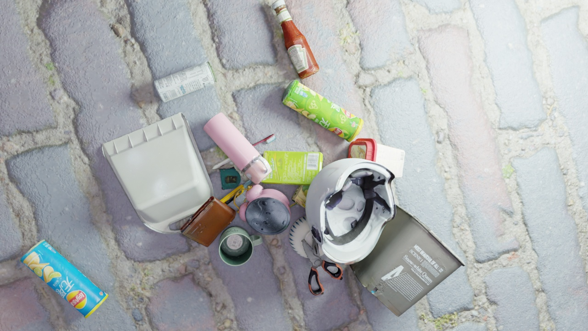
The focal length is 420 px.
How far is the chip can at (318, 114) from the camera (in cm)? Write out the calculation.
Edge pixels: (285, 88), (358, 133)
Actual size across the line of sight ≈ 22.6 cm
Size in the image = √((358 - 285)² + (133 - 88)²) = 86 px
Distance from the camera = focal length × actual size / size in the image = 420 × 22.6 / 86 = 110.4 cm
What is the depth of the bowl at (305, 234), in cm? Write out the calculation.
Edge pixels: (292, 225), (307, 257)
Actual size across the line of sight ≈ 9.7 cm
Size in the image = √((307 - 292)² + (257 - 225)²) = 35 px
Distance from the camera = focal length × actual size / size in the image = 420 × 9.7 / 35 = 116.4 cm
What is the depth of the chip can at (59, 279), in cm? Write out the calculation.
Edge pixels: (30, 248), (98, 307)
Actual size across the line of sight ≈ 22.0 cm
Size in the image = √((98 - 30)² + (307 - 248)²) = 90 px
Distance from the camera = focal length × actual size / size in the image = 420 × 22.0 / 90 = 102.7 cm
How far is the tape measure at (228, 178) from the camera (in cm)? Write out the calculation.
Edge pixels: (229, 168), (232, 188)
Actual size across the line of sight ≈ 5.5 cm
Size in the image = √((232 - 229)² + (188 - 168)²) = 20 px
Distance from the camera = focal length × actual size / size in the image = 420 × 5.5 / 20 = 115.5 cm
